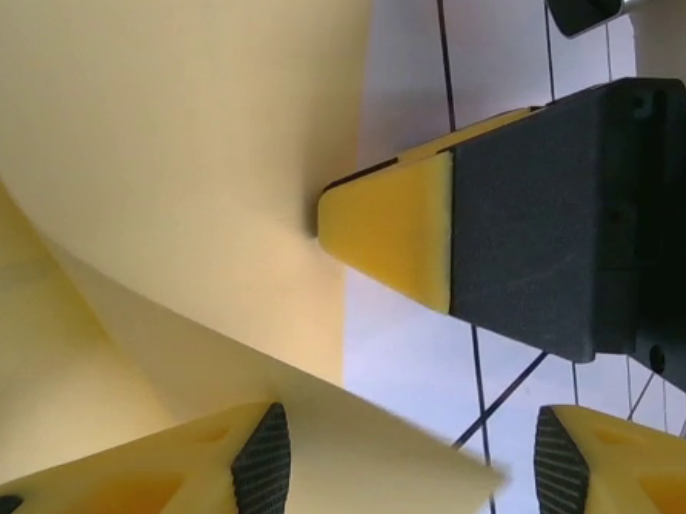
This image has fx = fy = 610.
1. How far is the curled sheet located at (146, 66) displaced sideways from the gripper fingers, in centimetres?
Taken left-right from the claw, the curled sheet located at (146, 66) is located 5.1 cm left.
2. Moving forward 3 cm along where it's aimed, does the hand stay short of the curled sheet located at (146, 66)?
yes
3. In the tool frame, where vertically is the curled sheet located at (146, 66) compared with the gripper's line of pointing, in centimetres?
Measured in the wrist cam image, the curled sheet located at (146, 66)'s vertical distance from the end effector's aim line is 4.5 cm up.
